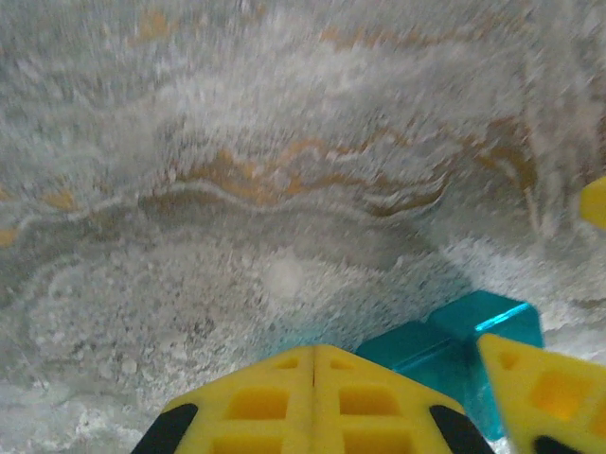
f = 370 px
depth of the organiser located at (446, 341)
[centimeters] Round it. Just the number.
11
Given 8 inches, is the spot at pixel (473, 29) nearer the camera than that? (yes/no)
yes
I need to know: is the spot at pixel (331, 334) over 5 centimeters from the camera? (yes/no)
yes
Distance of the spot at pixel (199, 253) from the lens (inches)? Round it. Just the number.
4
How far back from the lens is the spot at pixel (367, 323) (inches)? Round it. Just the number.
5
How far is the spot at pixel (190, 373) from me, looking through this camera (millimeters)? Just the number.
105
